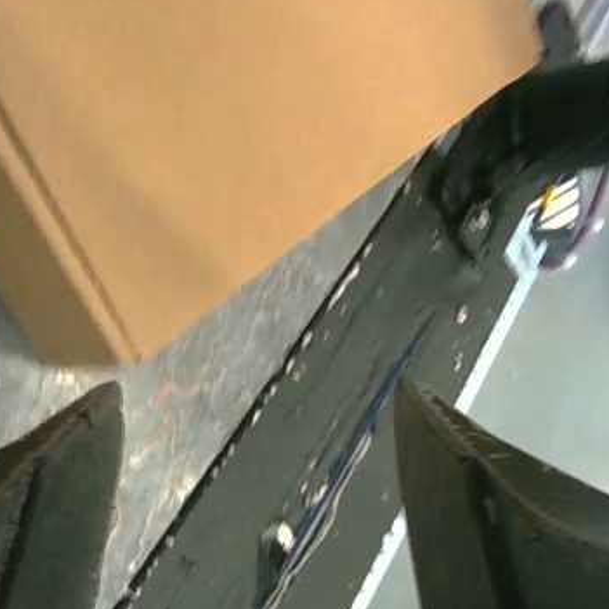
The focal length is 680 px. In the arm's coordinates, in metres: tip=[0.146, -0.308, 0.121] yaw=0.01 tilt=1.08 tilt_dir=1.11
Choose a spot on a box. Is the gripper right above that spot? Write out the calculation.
Box: pixel (203, 87)
Where the gripper would land: (50, 381)
Offset right in the image ~ 0.012 m
Offset up in the image ~ 0.083 m
Image right, in the arm's axes = (cos(yaw), sin(yaw)) = (cos(0.01), sin(0.01)) = (1.000, 0.010)
Image up, in the arm's axes = (-sin(yaw), cos(yaw)) = (-0.010, 1.000)
Move = offset right * image right + offset up * image up = 0.012 * (1.000, 0.010) + 0.083 * (-0.010, 1.000) = (0.011, 0.083) m
Target = tip + move = (0.146, -0.308) + (0.011, 0.083) = (0.157, -0.225) m
Length of the move = sqrt(0.011**2 + 0.083**2) = 0.084 m
Lined up (within 0.02 m)? 0.084 >= 0.02, so no
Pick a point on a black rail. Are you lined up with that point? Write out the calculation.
Black rail: pixel (342, 417)
Where the gripper would land: (50, 381)
Offset right in the image ~ 0.146 m
Offset up in the image ~ -0.023 m
Image right, in the arm's axes = (cos(yaw), sin(yaw)) = (cos(0.01), sin(0.01)) = (1.000, 0.010)
Image up, in the arm's axes = (-sin(yaw), cos(yaw)) = (-0.010, 1.000)
Move = offset right * image right + offset up * image up = 0.146 * (1.000, 0.010) + (-0.023) * (-0.010, 1.000) = (0.146, -0.022) m
Target = tip + move = (0.146, -0.308) + (0.146, -0.022) = (0.292, -0.330) m
Length of the move = sqrt(0.146**2 + (-0.022)**2) = 0.148 m
Lined up (within 0.02 m)? 0.148 >= 0.02, so no
